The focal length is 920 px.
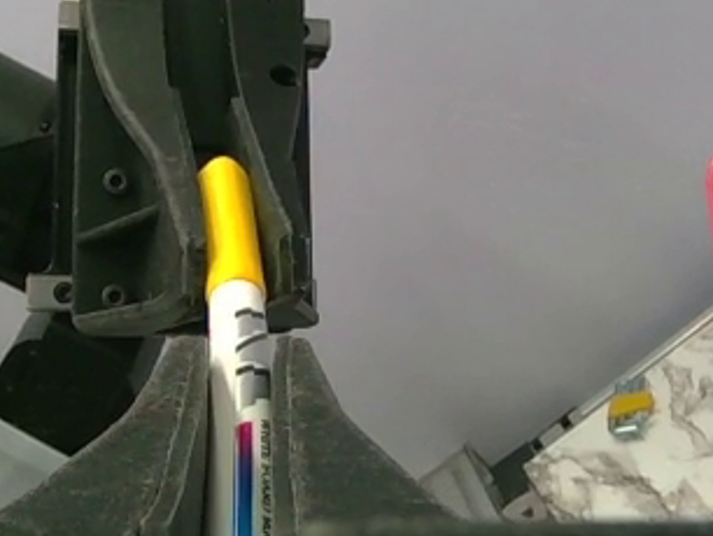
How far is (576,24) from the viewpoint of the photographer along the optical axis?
664 mm

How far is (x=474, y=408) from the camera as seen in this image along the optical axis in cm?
78.2

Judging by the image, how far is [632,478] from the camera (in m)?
0.66

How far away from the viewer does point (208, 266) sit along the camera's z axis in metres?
0.17

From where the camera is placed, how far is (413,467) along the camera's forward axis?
31.40 inches

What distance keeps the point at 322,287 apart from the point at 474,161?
15.0 centimetres

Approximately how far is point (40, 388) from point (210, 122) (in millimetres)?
186

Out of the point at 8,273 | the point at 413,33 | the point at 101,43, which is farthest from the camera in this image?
the point at 413,33

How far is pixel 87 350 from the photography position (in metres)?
0.34

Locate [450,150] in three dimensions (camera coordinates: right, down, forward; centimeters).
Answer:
(6.9, -8.7, 68.4)

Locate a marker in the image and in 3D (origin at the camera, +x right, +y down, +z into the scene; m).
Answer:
(241, 481), at (-0.015, 0.027, 0.116)

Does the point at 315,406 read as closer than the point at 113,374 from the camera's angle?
Yes

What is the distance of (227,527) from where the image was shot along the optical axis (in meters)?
0.11

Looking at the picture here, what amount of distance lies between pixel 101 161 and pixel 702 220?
2.015 feet

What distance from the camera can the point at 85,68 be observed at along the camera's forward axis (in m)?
0.24

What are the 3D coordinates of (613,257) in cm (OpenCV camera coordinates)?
(20.4, -0.9, 74.5)

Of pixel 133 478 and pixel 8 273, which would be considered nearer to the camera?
pixel 133 478

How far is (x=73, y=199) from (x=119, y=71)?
0.04m
